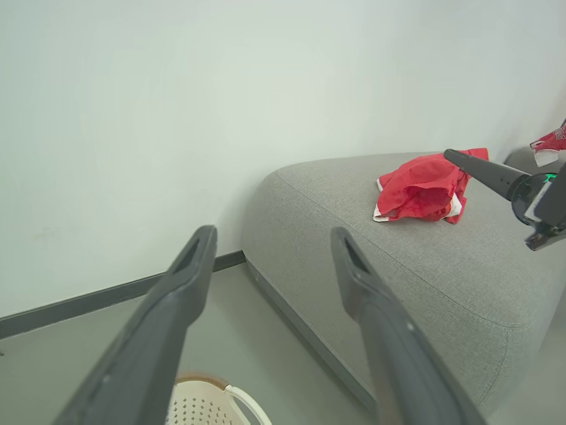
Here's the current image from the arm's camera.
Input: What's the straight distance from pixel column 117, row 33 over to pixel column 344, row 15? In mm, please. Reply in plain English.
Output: The direct distance between pixel column 117, row 33 and pixel column 344, row 15 works out to 433 millimeters.
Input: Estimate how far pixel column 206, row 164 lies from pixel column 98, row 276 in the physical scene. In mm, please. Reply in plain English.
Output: A straight line from pixel column 98, row 276 to pixel column 206, row 164 would be 341 millimeters long.
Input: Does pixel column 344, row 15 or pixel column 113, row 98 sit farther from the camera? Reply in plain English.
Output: Of pixel column 344, row 15 and pixel column 113, row 98, the more remote from the camera is pixel column 344, row 15.
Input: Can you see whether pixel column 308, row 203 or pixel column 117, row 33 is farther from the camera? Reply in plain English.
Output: Between pixel column 308, row 203 and pixel column 117, row 33, the more distant from the lens is pixel column 308, row 203.
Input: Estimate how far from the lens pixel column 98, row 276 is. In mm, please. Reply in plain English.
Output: From the viewpoint of this photo, pixel column 98, row 276 is 594 millimeters away.
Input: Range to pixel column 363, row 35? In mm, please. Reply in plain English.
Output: The distance from the camera to pixel column 363, row 35 is 644 millimeters.
